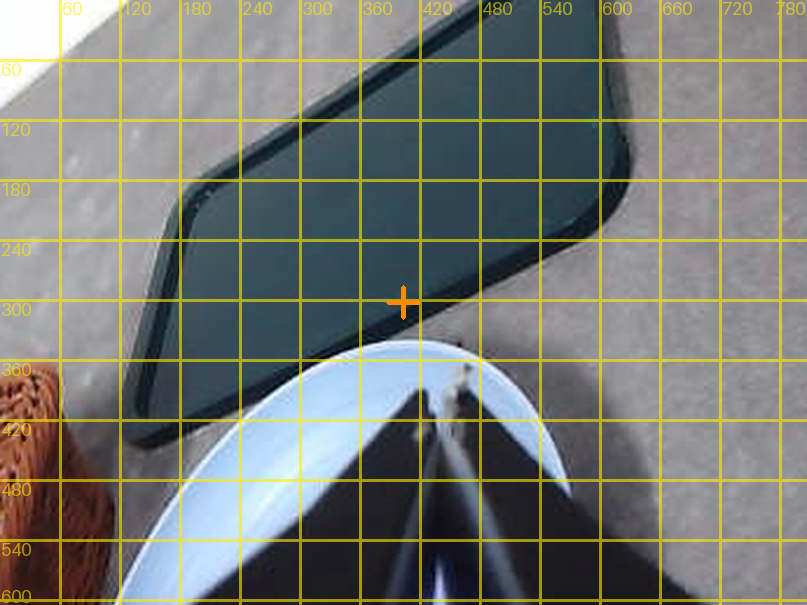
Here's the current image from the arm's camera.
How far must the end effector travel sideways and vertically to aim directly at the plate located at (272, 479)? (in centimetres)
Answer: Move 6 cm left and 15 cm down.
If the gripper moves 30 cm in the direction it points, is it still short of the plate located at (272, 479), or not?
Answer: No.
